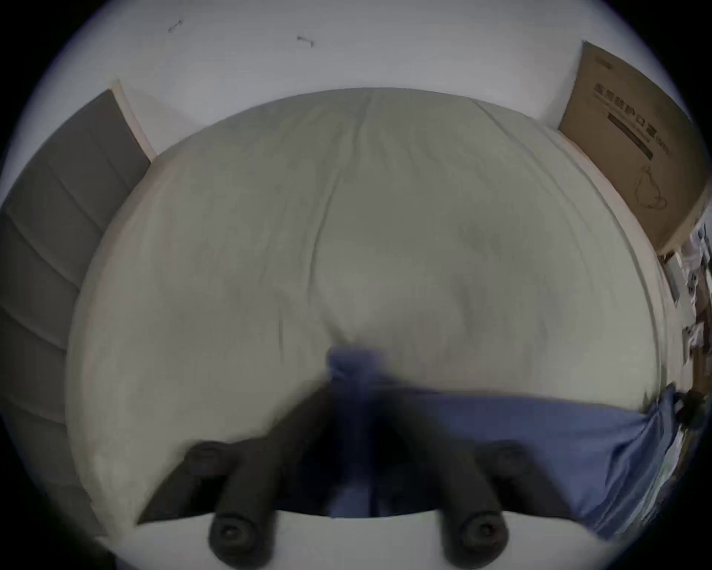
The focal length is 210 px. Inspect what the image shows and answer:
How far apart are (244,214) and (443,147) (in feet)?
0.768

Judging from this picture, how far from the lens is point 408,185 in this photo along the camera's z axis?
0.169 metres

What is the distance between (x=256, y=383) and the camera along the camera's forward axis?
10.4 cm

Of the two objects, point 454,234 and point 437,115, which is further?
point 437,115

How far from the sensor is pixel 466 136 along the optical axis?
0.744ft

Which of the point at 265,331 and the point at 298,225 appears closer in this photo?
the point at 265,331

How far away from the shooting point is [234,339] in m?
0.116

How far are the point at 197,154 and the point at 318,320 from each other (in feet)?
1.352

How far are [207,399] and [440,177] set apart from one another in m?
0.260

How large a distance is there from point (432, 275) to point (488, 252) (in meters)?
0.052

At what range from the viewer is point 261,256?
0.468 feet

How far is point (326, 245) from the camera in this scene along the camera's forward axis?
14.3 centimetres

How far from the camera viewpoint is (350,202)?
0.161 metres

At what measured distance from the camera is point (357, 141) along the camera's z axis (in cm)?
21.3

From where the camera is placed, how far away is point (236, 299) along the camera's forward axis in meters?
0.129

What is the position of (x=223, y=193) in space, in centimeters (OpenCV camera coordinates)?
(-14.4, -10.0, 18.6)

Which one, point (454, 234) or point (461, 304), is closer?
point (461, 304)

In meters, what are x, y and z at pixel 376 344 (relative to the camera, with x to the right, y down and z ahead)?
(0.011, 0.032, 0.112)

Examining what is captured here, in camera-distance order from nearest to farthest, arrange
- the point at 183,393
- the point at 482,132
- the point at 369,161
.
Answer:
the point at 183,393, the point at 369,161, the point at 482,132

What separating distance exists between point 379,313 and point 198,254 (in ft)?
0.529

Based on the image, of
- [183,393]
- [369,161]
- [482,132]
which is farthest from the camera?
[482,132]

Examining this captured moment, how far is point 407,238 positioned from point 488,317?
76 mm

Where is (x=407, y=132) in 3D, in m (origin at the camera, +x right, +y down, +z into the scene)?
(0.067, -0.203, 0.225)
